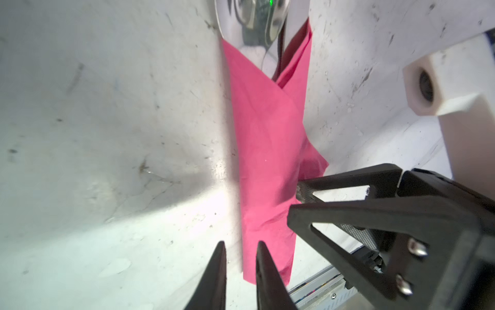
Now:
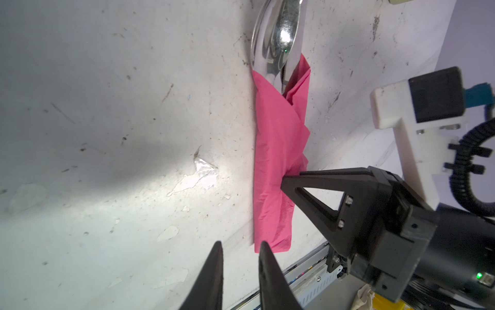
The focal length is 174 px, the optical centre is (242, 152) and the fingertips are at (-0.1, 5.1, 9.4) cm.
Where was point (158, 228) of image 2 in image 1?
[98, 262]
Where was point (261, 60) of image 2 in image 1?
[230, 20]
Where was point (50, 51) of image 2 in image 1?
out of view
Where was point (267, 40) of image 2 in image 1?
out of view
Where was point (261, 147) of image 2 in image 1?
[245, 151]
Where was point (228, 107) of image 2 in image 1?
[187, 97]
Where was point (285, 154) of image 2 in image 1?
[282, 158]
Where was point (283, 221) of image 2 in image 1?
[284, 240]
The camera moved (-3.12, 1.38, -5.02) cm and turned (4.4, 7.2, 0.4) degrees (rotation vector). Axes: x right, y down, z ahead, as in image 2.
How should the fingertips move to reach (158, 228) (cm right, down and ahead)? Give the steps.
In image 1: (98, 262)
Lens distortion: small
With the camera's turn undone = (98, 262) rotated by (-4.4, -7.2, -0.4) degrees = (47, 299)
Disparity in x = 47 - 158 = -111 px
Pixels from centre = 47 - 242 = -195 px
Depth = (focal length × move right - pixels from centre × move ahead) / disparity = (174 × (-3.12) - (-195) × (-5.02)) / (-111) = (-542.88 - 978.9) / (-111) = -1521.78 / (-111) = 13.7 cm
Right of the camera ≈ -6.7 cm
Down from the camera ≈ 5.5 cm
Offset = (right, down, depth) - fingertips = (-6.7, 5.5, 13.7) - (-0.1, 5.1, 9.4) = (-6.6, 0.4, 4.3) cm
If I closed now, would that point be between the fingertips? no
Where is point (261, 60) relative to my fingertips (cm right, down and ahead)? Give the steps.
In image 1: (230, 20)
Lens distortion: small
With the camera's turn undone = (230, 20) rotated by (-4.4, -7.2, -0.4) degrees = (208, 38)
Disparity in x = 208 - 261 = -53 px
Pixels from centre = 208 - 242 = -34 px
Depth = (focal length × move right - pixels from centre × move ahead) / disparity = (174 × (-3.12) - (-34) × (-5.02)) / (-53) = (-542.88 - 170.68) / (-53) = -713.56 / (-53) = 13.5 cm
Right of the camera ≈ 1.5 cm
Down from the camera ≈ -6.7 cm
Offset = (right, down, depth) - fingertips = (1.5, -6.7, 13.5) - (-0.1, 5.1, 9.4) = (1.6, -11.8, 4.1) cm
If I closed now, would that point be between the fingertips? no
